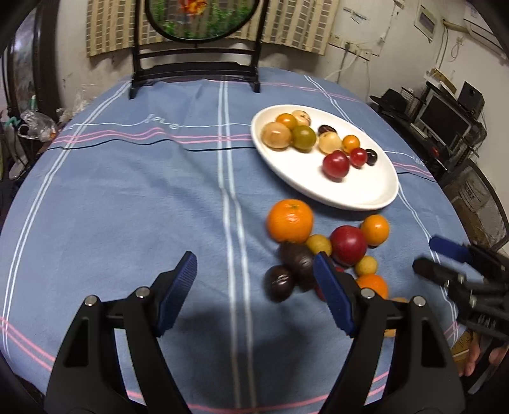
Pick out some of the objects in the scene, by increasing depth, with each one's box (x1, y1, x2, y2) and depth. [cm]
- orange fruit: [357, 274, 388, 299]; 14.2 cm
- dark brown fruit: [264, 266, 295, 303]; 14.5 cm
- dark brown fruit: [278, 242, 316, 291]; 14.7 cm
- red fruit: [330, 225, 367, 266]; 16.7 cm
- small yellow fruit: [355, 255, 378, 276]; 16.8 cm
- orange fruit: [266, 199, 314, 243]; 17.4 cm
- small yellow fruit: [306, 234, 332, 256]; 17.5 cm
- orange fruit: [360, 215, 390, 246]; 19.1 cm
- red fruit: [322, 151, 350, 180]; 24.2 cm
- white plate: [251, 105, 399, 211]; 26.9 cm
- green fruit: [292, 125, 317, 152]; 27.5 cm
- red fruit: [350, 148, 368, 168]; 28.2 cm
- orange fruit: [342, 135, 360, 155]; 29.8 cm

